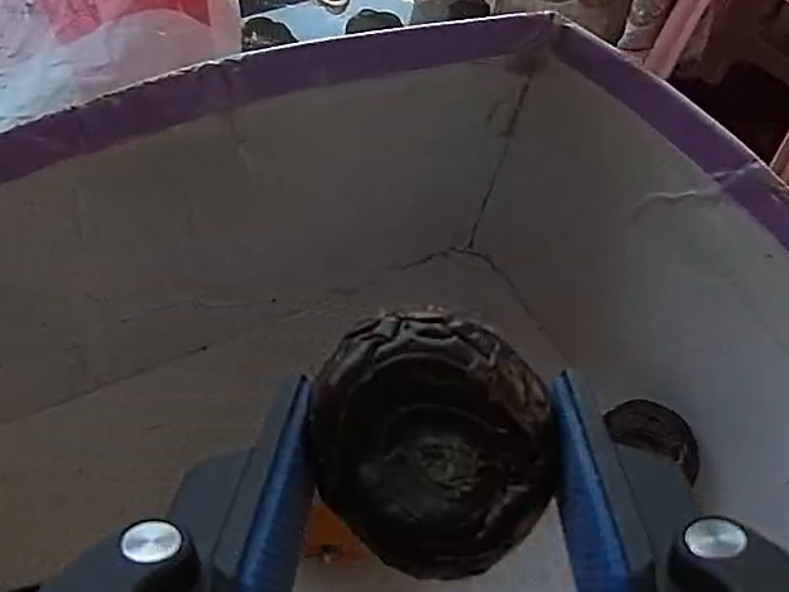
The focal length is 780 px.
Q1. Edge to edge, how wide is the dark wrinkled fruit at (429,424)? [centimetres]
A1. About 3.8 centimetres

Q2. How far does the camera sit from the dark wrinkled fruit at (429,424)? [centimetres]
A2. About 10.5 centimetres

